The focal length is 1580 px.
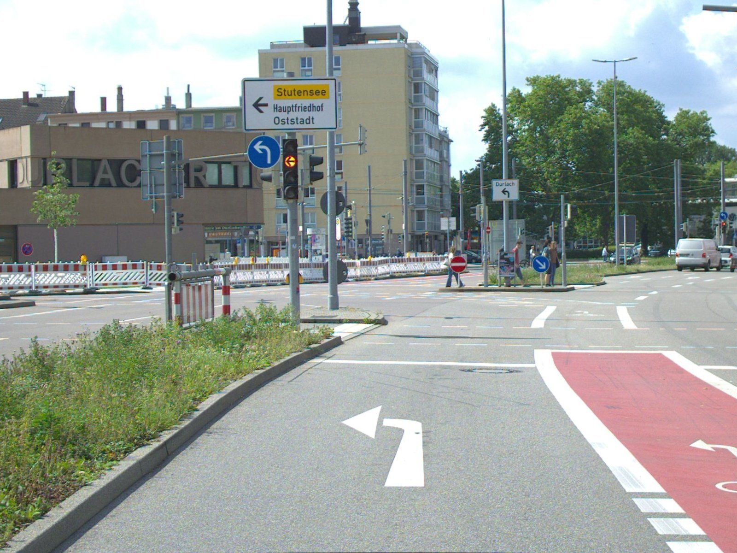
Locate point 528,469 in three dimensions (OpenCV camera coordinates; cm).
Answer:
(111, 133, 1097)

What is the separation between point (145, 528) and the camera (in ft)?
28.3

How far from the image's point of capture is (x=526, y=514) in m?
9.05

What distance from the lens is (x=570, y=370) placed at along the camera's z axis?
65.0ft

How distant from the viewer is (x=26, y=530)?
7843 millimetres

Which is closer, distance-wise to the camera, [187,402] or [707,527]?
[707,527]

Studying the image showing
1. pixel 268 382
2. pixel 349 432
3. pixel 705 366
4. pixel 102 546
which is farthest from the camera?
pixel 705 366

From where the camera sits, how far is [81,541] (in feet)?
26.5

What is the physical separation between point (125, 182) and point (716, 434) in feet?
216

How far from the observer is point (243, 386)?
1551 cm

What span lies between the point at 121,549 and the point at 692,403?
895 centimetres

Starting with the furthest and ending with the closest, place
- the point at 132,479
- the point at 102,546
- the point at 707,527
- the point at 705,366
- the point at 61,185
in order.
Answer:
the point at 61,185
the point at 705,366
the point at 132,479
the point at 707,527
the point at 102,546

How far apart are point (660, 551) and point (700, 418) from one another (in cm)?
640

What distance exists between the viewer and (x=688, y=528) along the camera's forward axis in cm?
861

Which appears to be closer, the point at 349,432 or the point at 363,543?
the point at 363,543

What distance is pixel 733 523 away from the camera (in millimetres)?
8810

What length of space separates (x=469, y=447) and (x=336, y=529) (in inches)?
141

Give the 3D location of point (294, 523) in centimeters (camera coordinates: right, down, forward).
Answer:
(-41, 137, 885)

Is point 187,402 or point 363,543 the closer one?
point 363,543

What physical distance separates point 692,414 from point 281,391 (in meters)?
4.22

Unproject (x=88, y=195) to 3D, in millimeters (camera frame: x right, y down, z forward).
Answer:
(-11907, -3410, 67273)

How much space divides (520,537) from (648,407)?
715cm

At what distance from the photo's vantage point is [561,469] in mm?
10918
